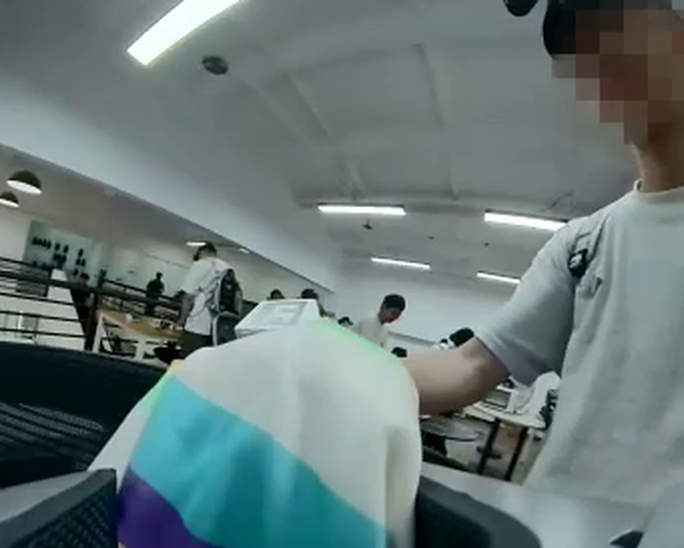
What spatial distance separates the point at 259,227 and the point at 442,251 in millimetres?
4075

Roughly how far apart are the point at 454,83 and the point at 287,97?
1.783m

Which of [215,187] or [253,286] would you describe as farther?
[253,286]

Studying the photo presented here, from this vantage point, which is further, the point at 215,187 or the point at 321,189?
the point at 321,189

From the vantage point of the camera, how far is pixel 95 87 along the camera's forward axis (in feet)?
7.356

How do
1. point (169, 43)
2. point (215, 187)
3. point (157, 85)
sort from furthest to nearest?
point (215, 187) → point (157, 85) → point (169, 43)

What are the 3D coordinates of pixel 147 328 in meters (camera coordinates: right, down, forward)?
(-1.800, 0.479, 2.403)

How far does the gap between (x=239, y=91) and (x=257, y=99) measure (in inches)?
9.36

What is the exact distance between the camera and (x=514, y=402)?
3.929 m

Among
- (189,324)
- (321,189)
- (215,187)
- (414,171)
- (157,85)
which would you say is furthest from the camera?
(321,189)

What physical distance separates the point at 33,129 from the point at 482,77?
4.208 meters

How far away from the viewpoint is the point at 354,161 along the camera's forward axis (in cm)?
455.7

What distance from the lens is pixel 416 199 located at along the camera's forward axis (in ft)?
17.005

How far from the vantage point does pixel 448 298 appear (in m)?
7.298

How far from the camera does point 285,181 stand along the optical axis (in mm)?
5334

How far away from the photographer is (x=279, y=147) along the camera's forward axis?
4390 millimetres

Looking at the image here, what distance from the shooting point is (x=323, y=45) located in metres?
2.608

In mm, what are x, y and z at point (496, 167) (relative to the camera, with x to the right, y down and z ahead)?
(2060, -1404, 4006)

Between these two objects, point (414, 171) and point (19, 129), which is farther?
point (414, 171)

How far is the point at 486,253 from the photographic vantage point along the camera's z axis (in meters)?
6.664

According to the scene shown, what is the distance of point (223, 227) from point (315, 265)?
285.0 centimetres

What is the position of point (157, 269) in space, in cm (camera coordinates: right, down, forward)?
(-396.3, -18.9, 579.8)

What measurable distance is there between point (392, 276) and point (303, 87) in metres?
5.042
